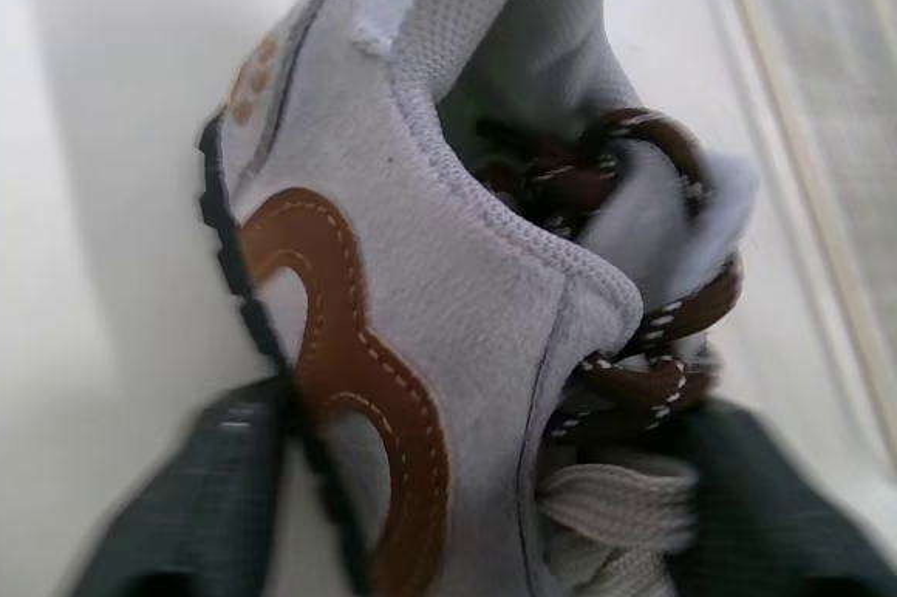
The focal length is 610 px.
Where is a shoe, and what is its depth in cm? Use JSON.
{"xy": [480, 251], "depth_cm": 7.6}
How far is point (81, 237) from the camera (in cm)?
10.4
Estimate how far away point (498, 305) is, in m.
0.08
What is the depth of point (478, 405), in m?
0.08
